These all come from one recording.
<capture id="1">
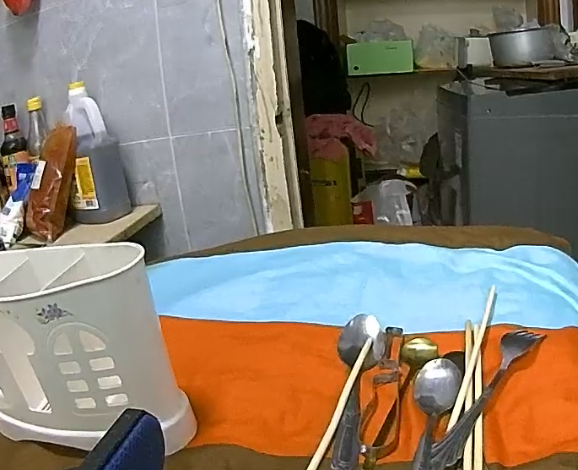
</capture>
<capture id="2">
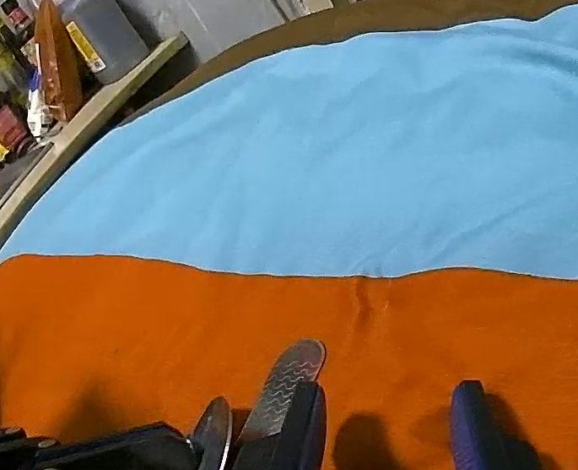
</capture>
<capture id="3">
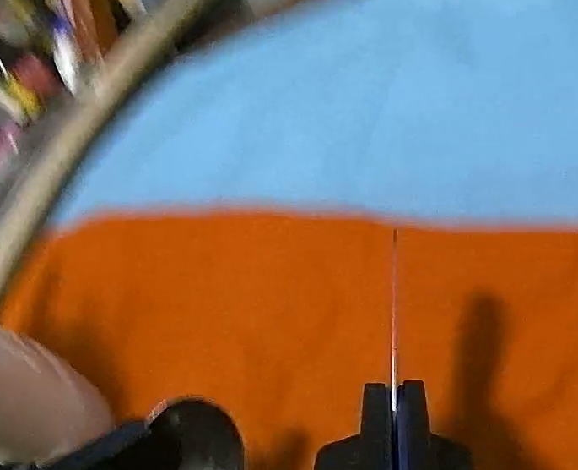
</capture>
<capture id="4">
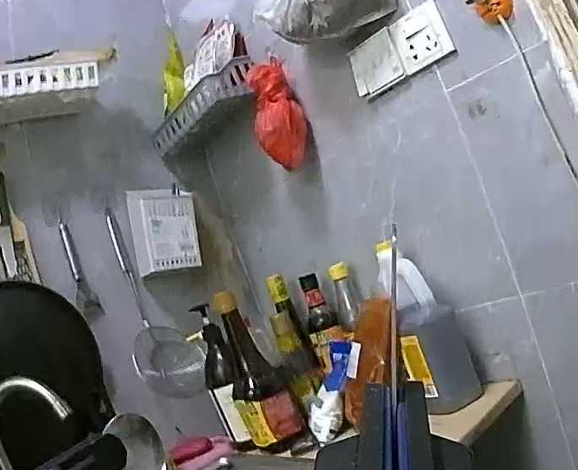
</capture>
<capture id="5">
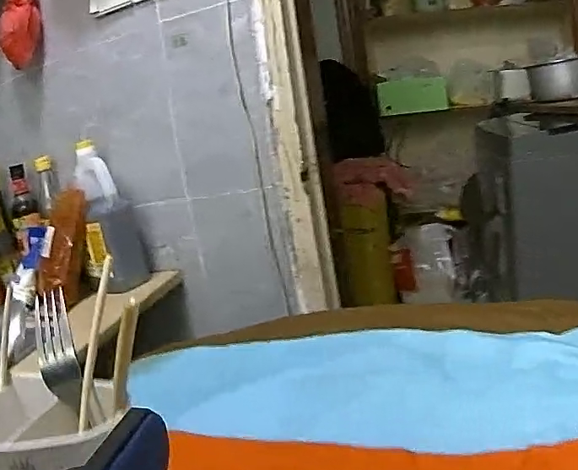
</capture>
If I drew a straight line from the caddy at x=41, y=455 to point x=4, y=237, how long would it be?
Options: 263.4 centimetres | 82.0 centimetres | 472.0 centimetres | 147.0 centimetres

82.0 centimetres

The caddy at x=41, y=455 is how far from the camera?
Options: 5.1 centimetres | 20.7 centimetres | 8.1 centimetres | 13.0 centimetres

20.7 centimetres

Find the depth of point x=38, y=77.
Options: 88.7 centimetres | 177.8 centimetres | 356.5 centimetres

88.7 centimetres

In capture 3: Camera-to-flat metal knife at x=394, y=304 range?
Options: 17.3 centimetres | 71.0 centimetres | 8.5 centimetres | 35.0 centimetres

17.3 centimetres

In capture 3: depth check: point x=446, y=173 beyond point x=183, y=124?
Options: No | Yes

No

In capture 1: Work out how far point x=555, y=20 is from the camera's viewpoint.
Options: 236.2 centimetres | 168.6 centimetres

168.6 centimetres

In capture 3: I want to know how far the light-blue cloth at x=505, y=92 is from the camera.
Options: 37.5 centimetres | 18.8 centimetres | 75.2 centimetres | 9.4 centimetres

18.8 centimetres

